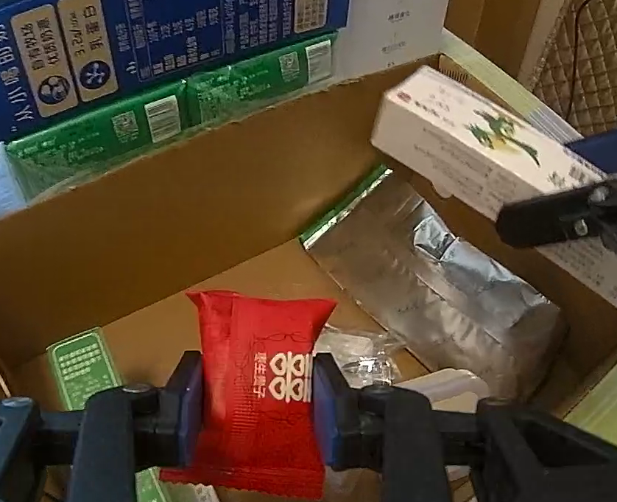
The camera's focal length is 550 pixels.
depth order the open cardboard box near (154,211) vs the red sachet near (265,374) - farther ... The open cardboard box
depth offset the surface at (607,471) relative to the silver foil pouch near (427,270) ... -10 inches
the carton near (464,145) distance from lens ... 8 inches
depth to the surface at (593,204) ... 6 inches
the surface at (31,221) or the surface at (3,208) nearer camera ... The surface at (31,221)
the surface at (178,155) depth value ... 11 inches
